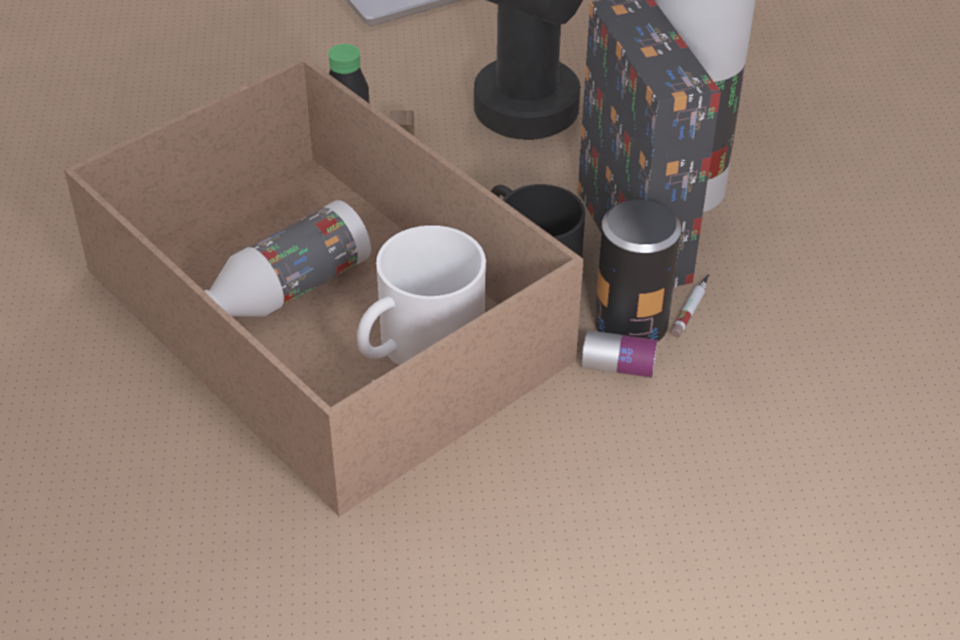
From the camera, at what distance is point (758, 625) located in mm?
1108

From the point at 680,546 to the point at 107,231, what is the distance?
55.4cm

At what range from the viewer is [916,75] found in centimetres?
160.9

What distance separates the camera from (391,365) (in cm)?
129.2

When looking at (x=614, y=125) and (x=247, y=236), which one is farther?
(x=247, y=236)

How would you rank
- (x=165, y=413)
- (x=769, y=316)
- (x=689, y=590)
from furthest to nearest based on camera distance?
(x=769, y=316)
(x=165, y=413)
(x=689, y=590)

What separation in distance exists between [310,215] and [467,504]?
1.058 ft

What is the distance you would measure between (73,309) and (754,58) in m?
0.777

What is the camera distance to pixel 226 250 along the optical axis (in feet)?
4.585

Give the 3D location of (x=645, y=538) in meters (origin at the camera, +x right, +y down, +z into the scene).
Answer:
(0.129, 0.171, 1.165)

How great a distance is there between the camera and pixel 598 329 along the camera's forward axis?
1318 mm

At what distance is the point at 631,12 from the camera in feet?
4.269

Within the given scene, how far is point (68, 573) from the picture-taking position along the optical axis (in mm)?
1138

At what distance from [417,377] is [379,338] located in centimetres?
17.7

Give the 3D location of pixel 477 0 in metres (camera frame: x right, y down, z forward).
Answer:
(-0.003, -0.367, 1.710)

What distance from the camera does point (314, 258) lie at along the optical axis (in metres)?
1.319

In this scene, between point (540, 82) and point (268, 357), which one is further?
point (540, 82)

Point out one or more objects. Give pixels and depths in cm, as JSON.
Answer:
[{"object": "mug", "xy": [424, 274], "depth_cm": 132.3}, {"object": "box", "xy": [646, 120], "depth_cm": 124.2}]
